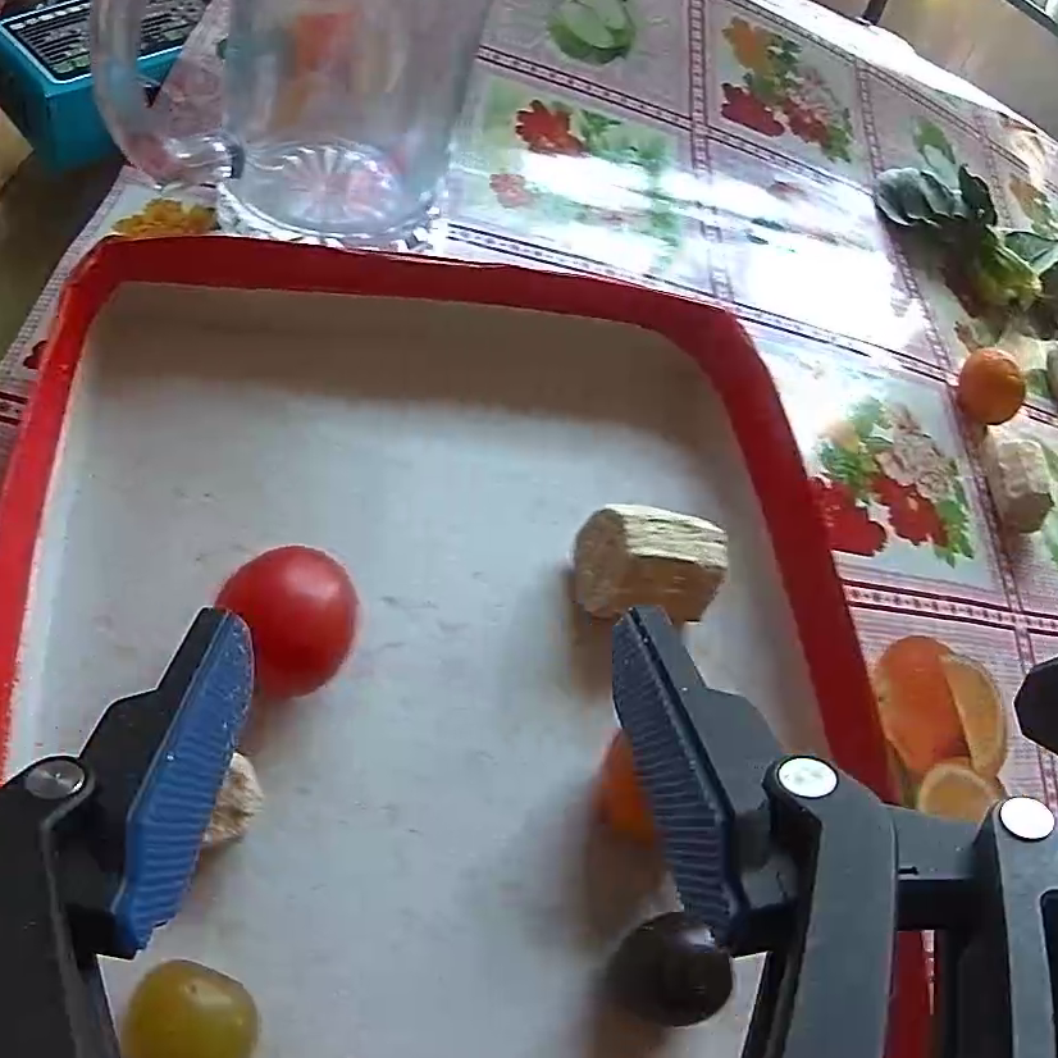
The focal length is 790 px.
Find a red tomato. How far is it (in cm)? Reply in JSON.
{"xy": [297, 612], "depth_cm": 15.8}
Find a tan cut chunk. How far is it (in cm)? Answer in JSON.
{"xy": [650, 561], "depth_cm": 18.4}
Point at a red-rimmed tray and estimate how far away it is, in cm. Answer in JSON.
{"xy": [419, 279], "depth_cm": 22.9}
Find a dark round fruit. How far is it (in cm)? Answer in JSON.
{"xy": [671, 967], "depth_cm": 12.8}
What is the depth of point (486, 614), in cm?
19.3
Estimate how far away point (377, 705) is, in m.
0.17
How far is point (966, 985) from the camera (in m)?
0.05
